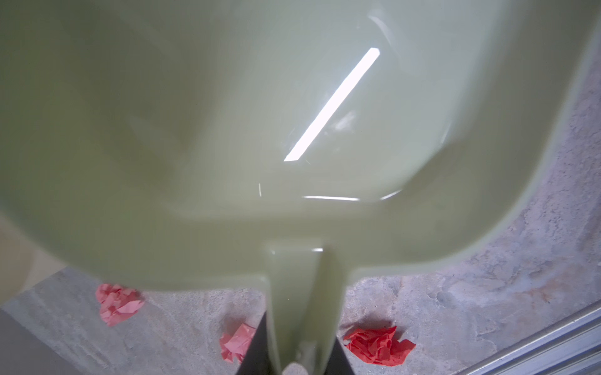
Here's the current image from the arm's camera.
The camera depth at the surface at column 526, row 306 is 22.2 cm.
The camera depth at the surface at column 205, row 302 is 29.2 cm.
The camera depth at the surface at column 129, row 334 is 33.7 cm.
The camera depth at the surface at column 174, row 347 is 32.7 cm.
